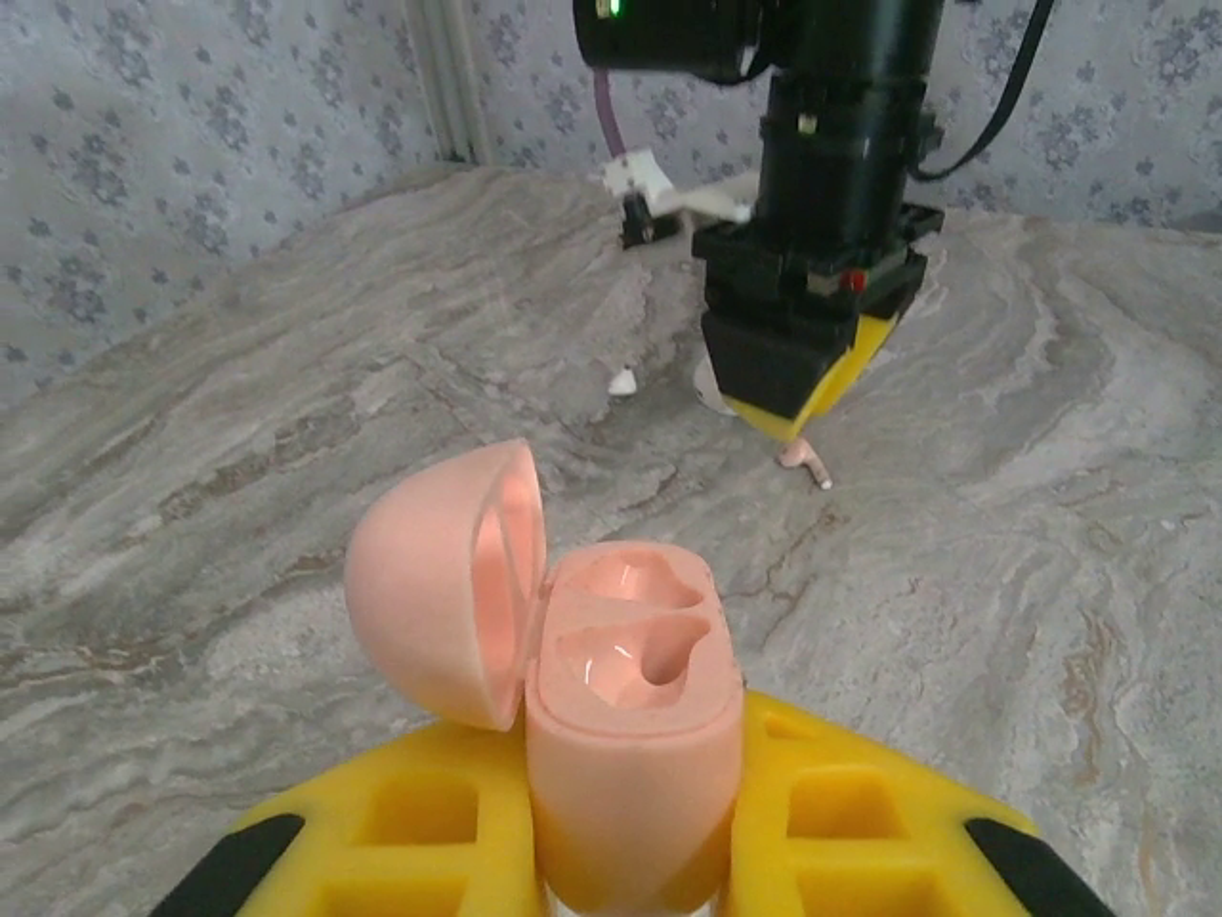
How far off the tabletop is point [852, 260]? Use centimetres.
12.2 cm
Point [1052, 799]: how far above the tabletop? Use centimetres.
0.0 cm
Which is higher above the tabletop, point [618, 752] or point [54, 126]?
point [618, 752]
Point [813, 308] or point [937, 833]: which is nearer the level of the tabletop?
point [813, 308]
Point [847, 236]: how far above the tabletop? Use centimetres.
12.5 cm
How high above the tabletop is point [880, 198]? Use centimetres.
13.7 cm
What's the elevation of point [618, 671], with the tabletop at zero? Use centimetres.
18.7 cm
